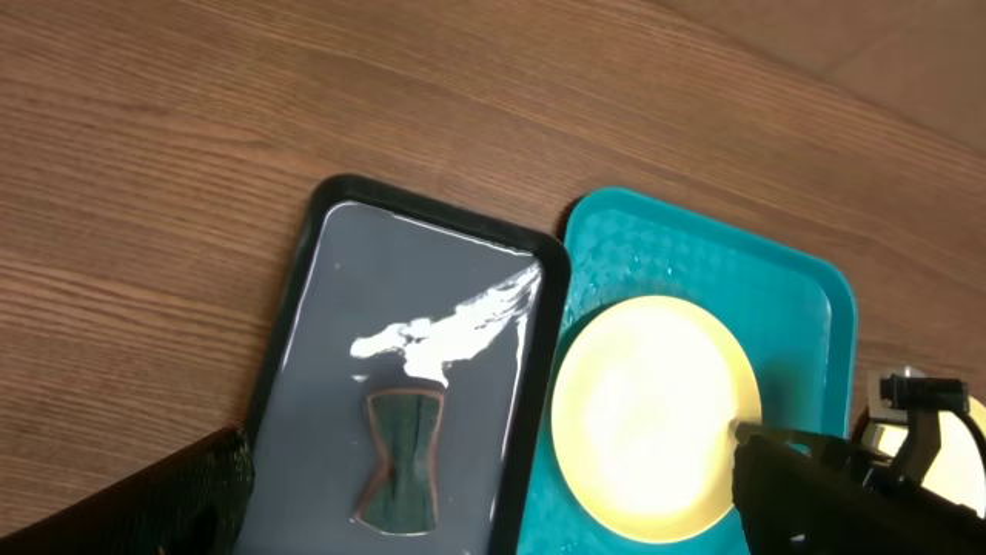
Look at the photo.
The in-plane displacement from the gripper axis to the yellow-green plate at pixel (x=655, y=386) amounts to 131 millimeters right and 187 millimeters down.
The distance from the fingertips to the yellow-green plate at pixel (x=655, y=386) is 345 millimeters.
